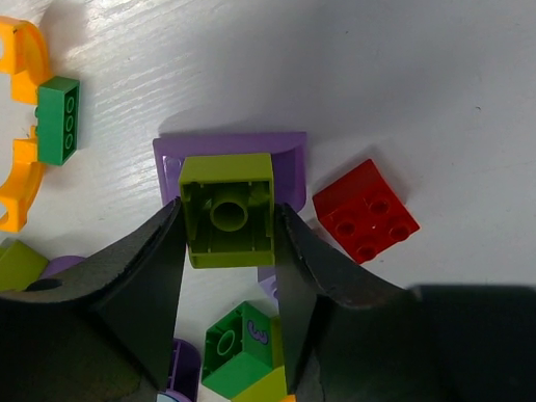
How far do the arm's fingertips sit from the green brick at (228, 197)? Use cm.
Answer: 0.8 centimeters
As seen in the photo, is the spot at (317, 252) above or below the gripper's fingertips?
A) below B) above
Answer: A
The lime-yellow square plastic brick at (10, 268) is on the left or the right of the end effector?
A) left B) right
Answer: A
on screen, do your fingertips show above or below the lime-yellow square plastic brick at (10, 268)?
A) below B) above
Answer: B
